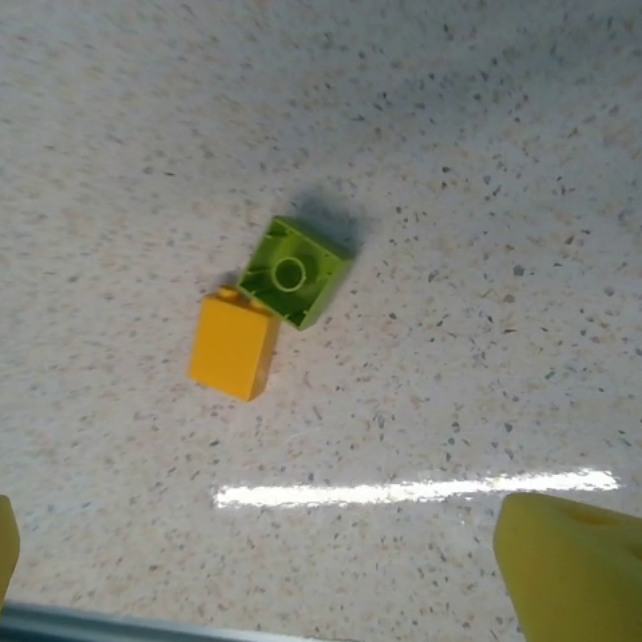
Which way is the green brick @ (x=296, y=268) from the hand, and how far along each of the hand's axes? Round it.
2 cm right, 0 cm up, 12 cm forward

